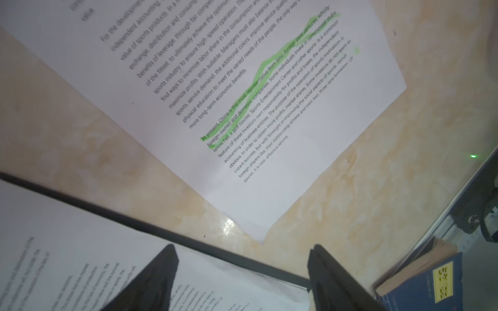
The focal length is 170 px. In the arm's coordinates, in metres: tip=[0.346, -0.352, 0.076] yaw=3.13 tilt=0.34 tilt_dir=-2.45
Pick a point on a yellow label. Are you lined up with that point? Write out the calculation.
Yellow label: pixel (443, 282)
Where the gripper would land: (222, 198)
Error right in the picture ≈ 0.334 m
Error up in the picture ≈ -0.169 m
Picture right, in the arm's axes = (cos(yaw), sin(yaw)) = (cos(3.13), sin(3.13)) = (-1.000, 0.012)
Picture up, in the arm's axes = (-sin(yaw), cos(yaw)) = (-0.012, -1.000)
Move = error right × picture right + error up × picture up = 0.334 × (-1.000, 0.012) + (-0.169) × (-0.012, -1.000) = (-0.332, 0.173) m
New position = tip + move = (0.346, -0.352) + (-0.332, 0.173) = (0.014, -0.179) m
Length of the move = √((-0.332)² + 0.173²) = 0.374 m
Lined up (within 0.02 m)? 0.374 ≥ 0.02, so no
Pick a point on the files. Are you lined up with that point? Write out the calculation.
Files: pixel (269, 107)
Where the gripper would land: (222, 198)
Error right in the picture ≈ 0.042 m
Error up in the picture ≈ 0.072 m
Picture right, in the arm's axes = (cos(yaw), sin(yaw)) = (cos(3.13), sin(3.13)) = (-1.000, 0.012)
Picture up, in the arm's axes = (-sin(yaw), cos(yaw)) = (-0.012, -1.000)
Move = error right × picture right + error up × picture up = 0.042 × (-1.000, 0.012) + 0.072 × (-0.012, -1.000) = (-0.043, -0.071) m
New position = tip + move = (0.346, -0.352) + (-0.043, -0.071) = (0.303, -0.423) m
Length of the move = √((-0.043)² + (-0.071)²) = 0.083 m
Lined up (within 0.02 m)? 0.083 ≥ 0.02, so no
